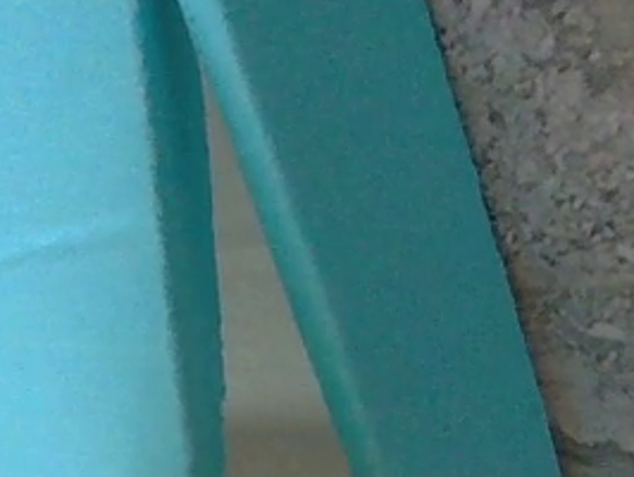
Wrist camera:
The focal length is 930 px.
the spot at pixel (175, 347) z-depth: 8.1 cm
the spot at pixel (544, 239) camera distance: 9.8 cm
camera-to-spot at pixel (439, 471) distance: 8.9 cm
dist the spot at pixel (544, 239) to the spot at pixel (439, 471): 2.6 cm
